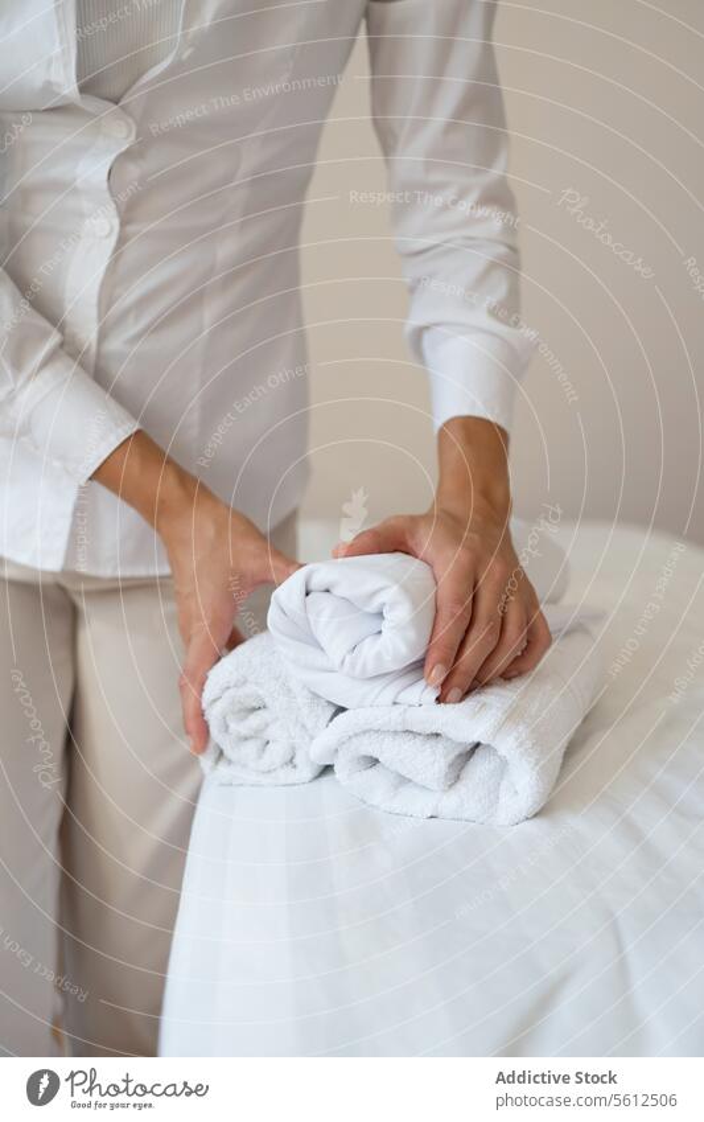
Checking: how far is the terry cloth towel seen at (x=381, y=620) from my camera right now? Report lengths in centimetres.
112.5 centimetres
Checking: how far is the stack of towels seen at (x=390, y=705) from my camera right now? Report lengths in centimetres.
111.9 centimetres
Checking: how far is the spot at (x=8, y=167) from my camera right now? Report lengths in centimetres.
121.3 centimetres
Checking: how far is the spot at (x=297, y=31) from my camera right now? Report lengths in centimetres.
122.9 centimetres
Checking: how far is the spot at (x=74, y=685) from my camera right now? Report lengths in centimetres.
130.1 centimetres
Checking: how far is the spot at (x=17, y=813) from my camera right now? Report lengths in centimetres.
123.3 centimetres
